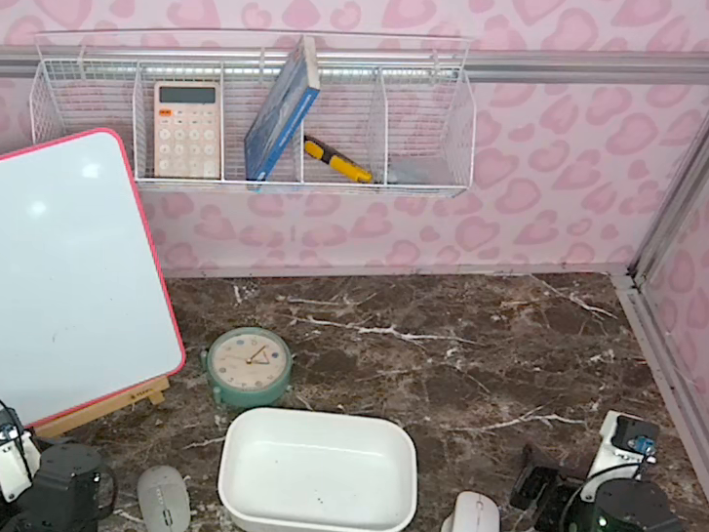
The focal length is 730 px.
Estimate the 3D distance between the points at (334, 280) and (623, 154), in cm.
47.6
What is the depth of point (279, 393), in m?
1.065
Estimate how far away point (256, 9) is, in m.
0.938
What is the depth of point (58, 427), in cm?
98.4
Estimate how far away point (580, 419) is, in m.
1.050
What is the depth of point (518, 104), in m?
1.038
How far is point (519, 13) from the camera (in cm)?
94.3
